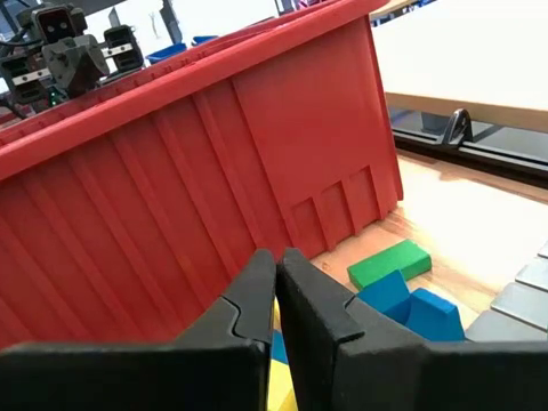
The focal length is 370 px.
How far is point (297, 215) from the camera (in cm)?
32.8
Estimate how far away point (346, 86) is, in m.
0.303
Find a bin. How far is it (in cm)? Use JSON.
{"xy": [74, 230], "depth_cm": 24.3}
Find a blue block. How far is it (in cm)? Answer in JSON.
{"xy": [435, 323], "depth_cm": 23.5}
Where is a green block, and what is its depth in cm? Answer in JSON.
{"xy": [404, 257], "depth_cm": 30.4}
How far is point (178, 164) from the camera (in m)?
0.260
